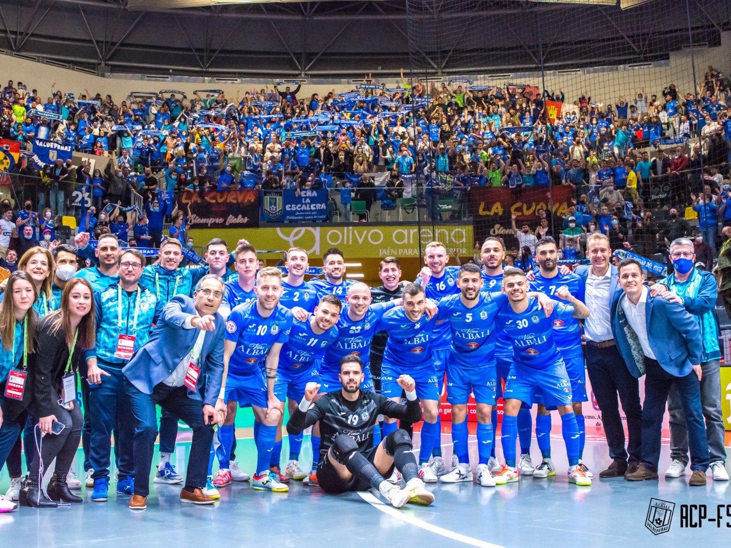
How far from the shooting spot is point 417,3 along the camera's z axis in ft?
84.5

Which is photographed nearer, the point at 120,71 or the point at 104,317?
the point at 104,317

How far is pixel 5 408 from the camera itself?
243 inches

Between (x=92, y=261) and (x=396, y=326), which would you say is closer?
(x=396, y=326)

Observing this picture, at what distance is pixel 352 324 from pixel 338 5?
91.0 ft

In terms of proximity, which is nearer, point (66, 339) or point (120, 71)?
point (66, 339)

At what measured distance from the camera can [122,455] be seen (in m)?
6.96

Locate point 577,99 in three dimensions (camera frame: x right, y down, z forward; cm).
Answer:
(751, -618, 2755)

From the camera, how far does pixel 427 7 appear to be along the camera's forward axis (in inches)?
838

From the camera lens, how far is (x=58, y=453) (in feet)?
21.2

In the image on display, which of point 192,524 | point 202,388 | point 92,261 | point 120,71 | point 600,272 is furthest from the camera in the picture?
point 120,71

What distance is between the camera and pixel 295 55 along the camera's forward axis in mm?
33646

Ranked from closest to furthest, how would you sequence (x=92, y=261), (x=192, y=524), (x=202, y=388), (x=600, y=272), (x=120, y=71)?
(x=192, y=524) < (x=202, y=388) < (x=600, y=272) < (x=92, y=261) < (x=120, y=71)

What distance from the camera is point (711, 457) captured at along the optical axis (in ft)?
24.2

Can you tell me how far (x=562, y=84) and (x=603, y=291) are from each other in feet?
77.0

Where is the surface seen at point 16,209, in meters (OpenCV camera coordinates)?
(-8.25, -1.51, 18.19)

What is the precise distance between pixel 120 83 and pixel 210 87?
356 cm

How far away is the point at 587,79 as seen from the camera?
29253 mm

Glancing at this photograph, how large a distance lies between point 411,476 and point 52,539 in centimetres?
273

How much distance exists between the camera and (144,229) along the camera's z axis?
20.4 meters

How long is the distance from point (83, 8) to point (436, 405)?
28.7 metres

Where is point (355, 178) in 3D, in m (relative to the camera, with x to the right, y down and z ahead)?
(-0.27, -2.62, 21.19)

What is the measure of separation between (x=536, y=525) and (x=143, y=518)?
9.56ft
